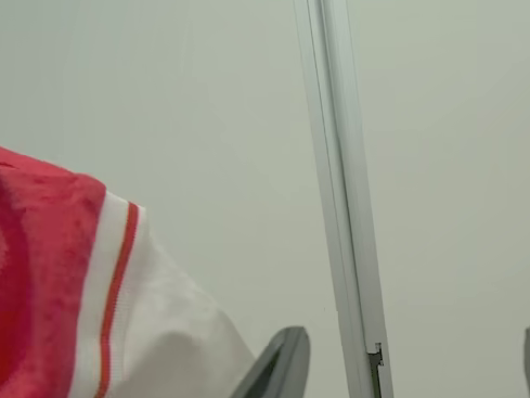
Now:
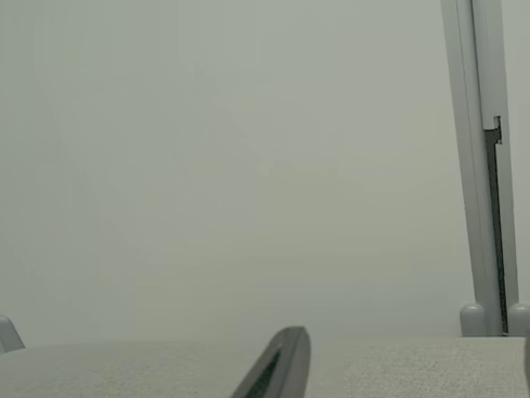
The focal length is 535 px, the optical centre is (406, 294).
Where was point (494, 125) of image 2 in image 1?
[376, 349]
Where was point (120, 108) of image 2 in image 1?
hidden
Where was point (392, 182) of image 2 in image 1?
out of view
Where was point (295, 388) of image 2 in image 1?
on the gripper
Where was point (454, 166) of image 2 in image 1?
[343, 384]
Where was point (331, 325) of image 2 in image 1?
out of view
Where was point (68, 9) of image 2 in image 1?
out of view
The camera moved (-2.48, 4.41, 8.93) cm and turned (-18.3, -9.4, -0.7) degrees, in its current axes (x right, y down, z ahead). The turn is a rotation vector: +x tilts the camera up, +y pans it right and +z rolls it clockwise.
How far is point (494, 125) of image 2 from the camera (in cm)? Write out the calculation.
In image 1: (376, 349)
Lens distortion: small
With the camera's turn undone = (376, 349) rotated by (18.3, 9.4, 0.7) degrees = (465, 176)
Shift in y = 176 − 125 = 51 px
Pixels from centre = 176 − 294 = -118 px
Depth = (focal length × move down − pixels from centre × move ahead) / shift = (535 × 4.41 − (-118) × 8.93) / 51 = (2359.35 − (-1053.74)) / 51 = 3413.09 / 51 = 66.9 cm
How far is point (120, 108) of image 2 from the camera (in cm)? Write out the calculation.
In image 1: hidden, so can't triangulate
Depth ≈ 78.1 cm
